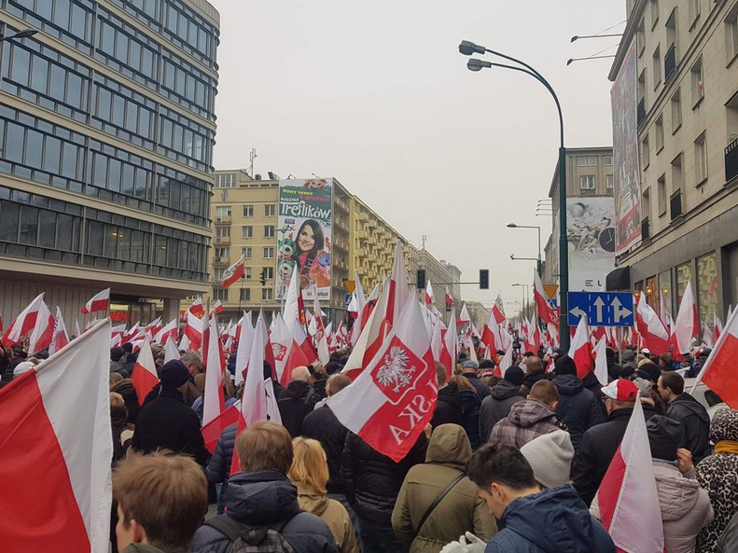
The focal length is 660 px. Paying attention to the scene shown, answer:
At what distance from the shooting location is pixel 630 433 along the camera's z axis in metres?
3.68

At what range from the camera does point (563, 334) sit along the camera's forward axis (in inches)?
584

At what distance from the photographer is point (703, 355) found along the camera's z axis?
449 inches

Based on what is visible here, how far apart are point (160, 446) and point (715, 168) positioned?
20220 mm

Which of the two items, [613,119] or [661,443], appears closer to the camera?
[661,443]

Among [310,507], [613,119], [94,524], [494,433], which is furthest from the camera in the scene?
[613,119]

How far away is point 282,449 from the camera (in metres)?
3.34

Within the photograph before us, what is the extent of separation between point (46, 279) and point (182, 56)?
16.6m

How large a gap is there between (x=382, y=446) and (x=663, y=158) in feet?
84.7

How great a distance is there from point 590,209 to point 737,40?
116 ft

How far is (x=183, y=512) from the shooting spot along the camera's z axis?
253cm

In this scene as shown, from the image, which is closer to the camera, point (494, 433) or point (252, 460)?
point (252, 460)

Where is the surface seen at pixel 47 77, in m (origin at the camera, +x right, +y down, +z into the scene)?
(-14.63, -9.03, 30.04)

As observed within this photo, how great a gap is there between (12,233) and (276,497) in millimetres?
29710

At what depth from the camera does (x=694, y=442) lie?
5.10 meters

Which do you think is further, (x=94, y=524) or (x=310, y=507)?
(x=310, y=507)

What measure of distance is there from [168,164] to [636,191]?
2563 centimetres

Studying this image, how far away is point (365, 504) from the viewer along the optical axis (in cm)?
496

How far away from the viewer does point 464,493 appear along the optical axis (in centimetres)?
394

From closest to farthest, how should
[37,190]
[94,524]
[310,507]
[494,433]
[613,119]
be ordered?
1. [94,524]
2. [310,507]
3. [494,433]
4. [37,190]
5. [613,119]

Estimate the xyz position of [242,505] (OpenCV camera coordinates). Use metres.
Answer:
(-0.55, 1.00, 2.88)

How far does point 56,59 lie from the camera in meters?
30.5

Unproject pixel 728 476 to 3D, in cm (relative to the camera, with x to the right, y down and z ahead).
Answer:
(210, 117, 386)
